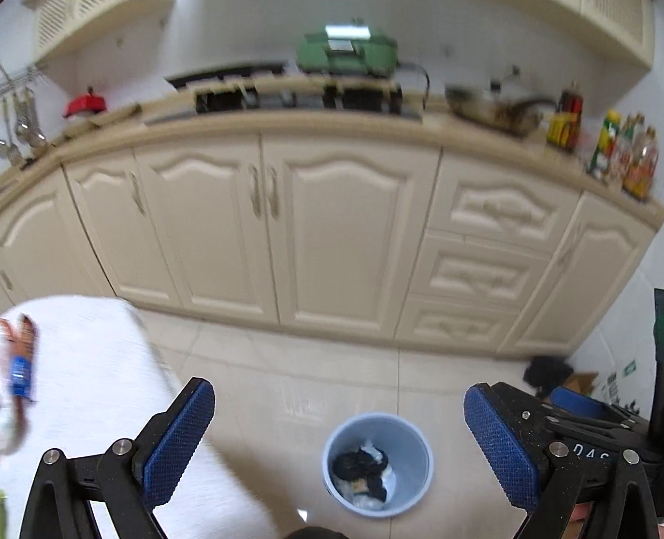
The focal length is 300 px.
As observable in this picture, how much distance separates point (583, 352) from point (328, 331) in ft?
3.078

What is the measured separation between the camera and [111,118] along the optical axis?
966 mm

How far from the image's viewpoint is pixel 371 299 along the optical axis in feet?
2.754

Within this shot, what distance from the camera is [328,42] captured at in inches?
21.15

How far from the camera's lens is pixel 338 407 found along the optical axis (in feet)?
2.961

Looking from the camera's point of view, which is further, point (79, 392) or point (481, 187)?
point (481, 187)

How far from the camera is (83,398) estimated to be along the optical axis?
18.5cm

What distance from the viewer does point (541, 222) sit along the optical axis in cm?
59.6

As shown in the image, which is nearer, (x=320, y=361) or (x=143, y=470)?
(x=143, y=470)

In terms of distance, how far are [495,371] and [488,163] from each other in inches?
31.50

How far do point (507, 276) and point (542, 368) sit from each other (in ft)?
1.774

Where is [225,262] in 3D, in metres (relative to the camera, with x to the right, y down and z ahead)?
(-0.298, -0.023, 0.836)

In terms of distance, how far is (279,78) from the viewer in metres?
0.638

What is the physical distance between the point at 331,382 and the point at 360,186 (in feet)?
2.110

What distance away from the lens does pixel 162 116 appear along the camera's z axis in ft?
2.587

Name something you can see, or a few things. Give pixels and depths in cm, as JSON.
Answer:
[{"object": "pan", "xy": [497, 110], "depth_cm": 65.0}, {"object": "white-covered tabletop", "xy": [95, 347], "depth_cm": 22.7}, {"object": "green appliance", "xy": [347, 52], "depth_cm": 53.5}]

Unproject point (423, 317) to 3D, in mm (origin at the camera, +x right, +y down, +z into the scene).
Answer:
(260, 134, 851)

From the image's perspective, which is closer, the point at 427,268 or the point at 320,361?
the point at 427,268
